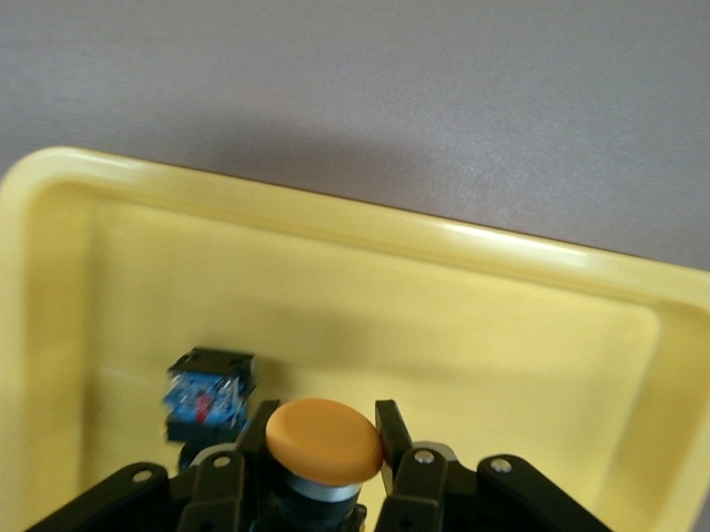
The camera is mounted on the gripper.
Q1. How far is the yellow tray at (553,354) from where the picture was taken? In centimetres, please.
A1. 20.9 centimetres

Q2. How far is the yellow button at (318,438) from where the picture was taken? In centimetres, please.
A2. 12.9 centimetres

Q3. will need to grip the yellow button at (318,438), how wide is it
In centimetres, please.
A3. 3.5 centimetres

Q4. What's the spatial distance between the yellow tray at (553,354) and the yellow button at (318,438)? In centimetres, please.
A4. 13.4 centimetres

